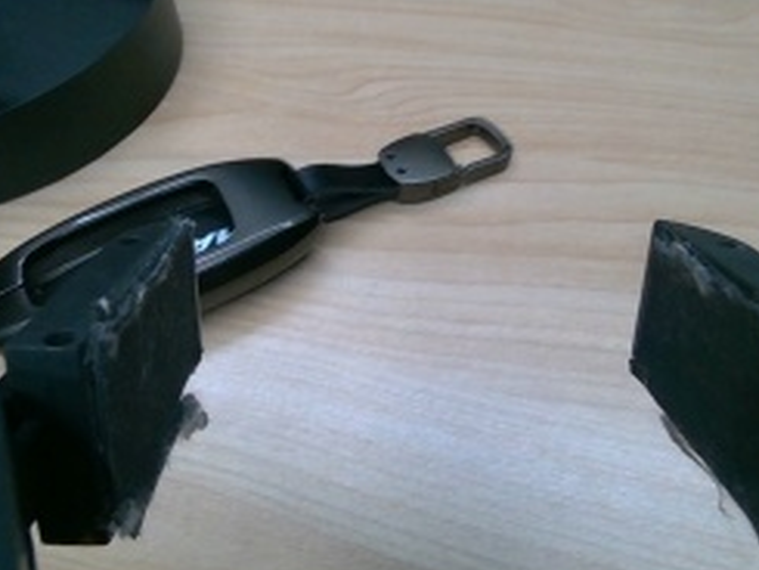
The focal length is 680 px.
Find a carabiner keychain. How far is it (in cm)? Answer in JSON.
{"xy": [258, 202], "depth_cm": 17.7}
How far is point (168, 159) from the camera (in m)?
0.216
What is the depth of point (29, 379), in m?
0.068
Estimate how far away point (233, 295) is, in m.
0.175
